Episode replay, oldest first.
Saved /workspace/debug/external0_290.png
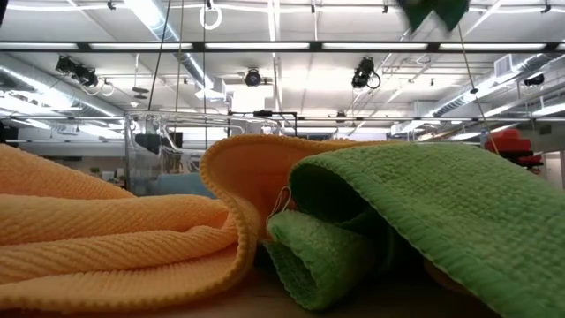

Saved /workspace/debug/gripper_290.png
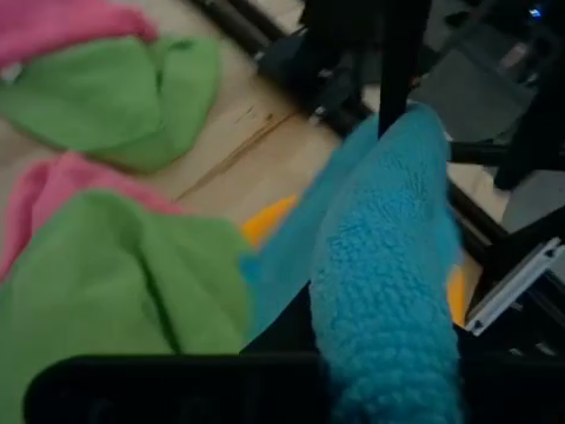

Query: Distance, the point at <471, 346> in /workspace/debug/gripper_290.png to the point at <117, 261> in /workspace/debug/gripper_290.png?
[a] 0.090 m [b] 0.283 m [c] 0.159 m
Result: b
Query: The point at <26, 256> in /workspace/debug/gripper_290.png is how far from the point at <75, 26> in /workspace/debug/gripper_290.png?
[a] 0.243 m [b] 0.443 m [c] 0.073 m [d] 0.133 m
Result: a
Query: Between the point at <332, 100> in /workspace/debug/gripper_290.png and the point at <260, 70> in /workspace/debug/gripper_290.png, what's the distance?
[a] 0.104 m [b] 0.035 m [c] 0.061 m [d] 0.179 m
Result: a
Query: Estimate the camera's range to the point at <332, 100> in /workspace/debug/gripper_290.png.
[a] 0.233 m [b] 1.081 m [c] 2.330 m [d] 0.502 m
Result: d
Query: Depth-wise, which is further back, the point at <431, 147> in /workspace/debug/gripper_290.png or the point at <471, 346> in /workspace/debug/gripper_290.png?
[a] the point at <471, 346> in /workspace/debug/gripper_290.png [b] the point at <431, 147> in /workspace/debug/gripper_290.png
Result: b
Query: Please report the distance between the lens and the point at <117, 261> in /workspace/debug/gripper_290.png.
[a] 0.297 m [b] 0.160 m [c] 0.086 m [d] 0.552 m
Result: a
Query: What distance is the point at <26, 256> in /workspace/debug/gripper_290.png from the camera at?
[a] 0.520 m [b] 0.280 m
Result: b
